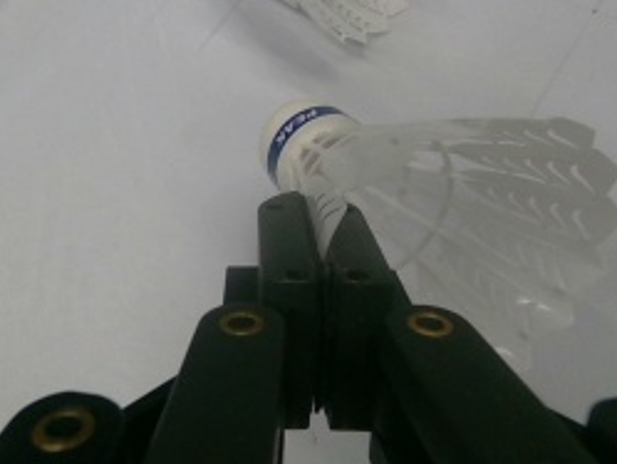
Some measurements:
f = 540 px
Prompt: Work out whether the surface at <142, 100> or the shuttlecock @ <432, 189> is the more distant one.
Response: My answer is the surface at <142, 100>.

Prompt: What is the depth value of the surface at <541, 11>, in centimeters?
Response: The depth is 19.1 centimeters.

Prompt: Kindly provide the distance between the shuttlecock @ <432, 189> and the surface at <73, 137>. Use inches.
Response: Looks like 5.9 inches.

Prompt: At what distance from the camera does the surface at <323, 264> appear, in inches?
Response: It's roughly 3.5 inches from the lens.

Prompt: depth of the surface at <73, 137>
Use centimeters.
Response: The camera is 20.6 centimeters from the surface at <73, 137>.

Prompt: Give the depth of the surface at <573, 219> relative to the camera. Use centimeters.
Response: Approximately 11.5 centimeters.

